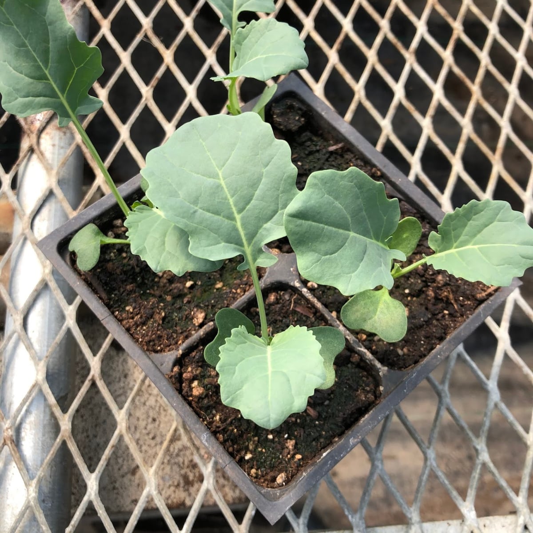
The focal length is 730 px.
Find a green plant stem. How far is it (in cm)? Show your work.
Position in the image: (101, 165)
Edge pixels: (72, 115), (127, 215)
Apparent size = √((127 − 72)² + (215 − 115)²) = 114 px
Real size ≈ 4.2 cm
Depth = focal length × real size / apparent size = 730 × 4.2 / 114 = 26.9 cm
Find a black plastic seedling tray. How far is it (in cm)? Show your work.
Position in the image: (276, 280)
Edge pixels: (45, 254), (440, 359)
Apparent size = √((440 − 45)² + (359 − 254)²) = 409 px
Real size ≈ 15.0 cm
Depth = focal length × real size / apparent size = 730 × 15.0 / 409 = 26.8 cm
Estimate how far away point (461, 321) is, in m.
0.271
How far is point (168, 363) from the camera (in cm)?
26.8
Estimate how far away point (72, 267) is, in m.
0.276
